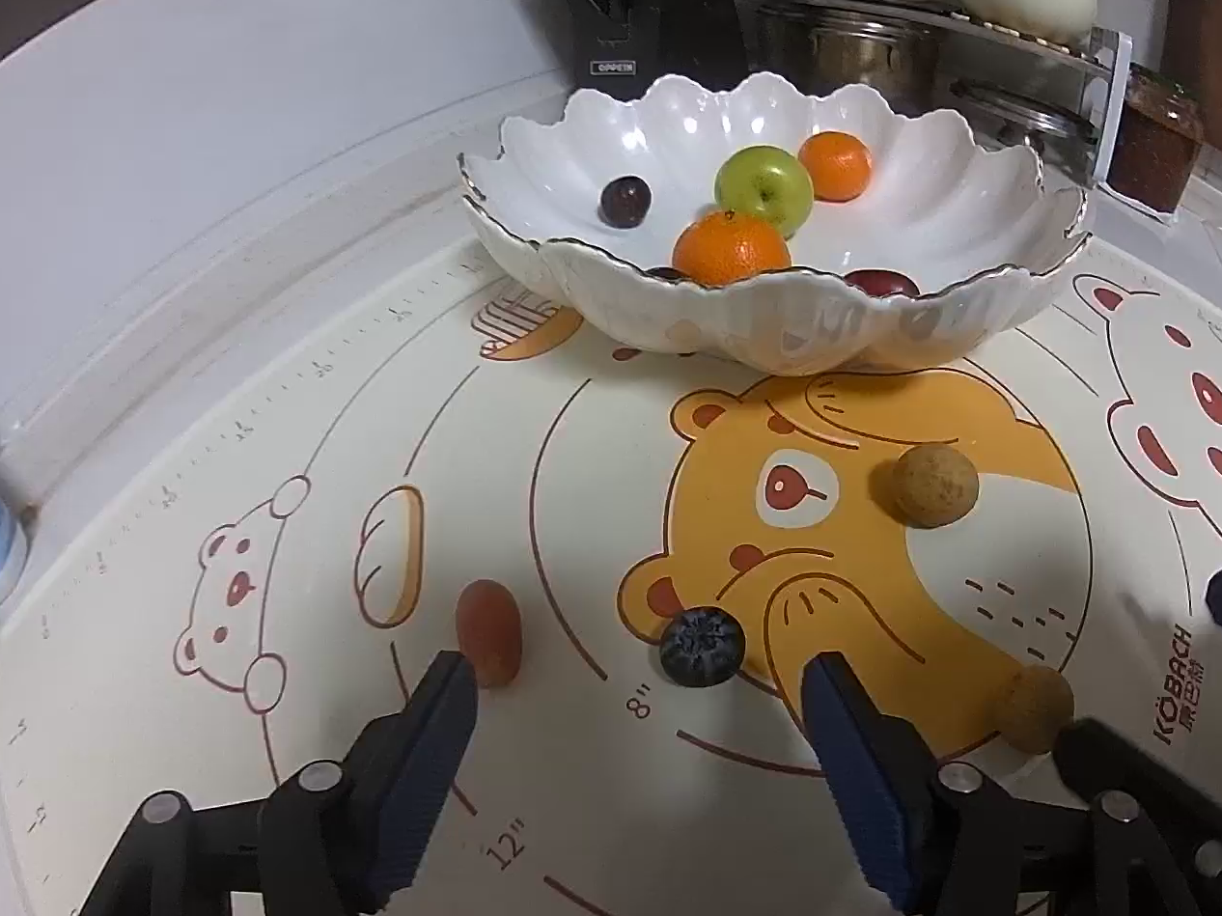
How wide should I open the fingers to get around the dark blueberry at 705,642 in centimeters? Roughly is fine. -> 2
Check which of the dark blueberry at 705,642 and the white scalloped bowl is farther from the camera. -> white scalloped bowl
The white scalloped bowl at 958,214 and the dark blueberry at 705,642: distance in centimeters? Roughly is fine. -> 28
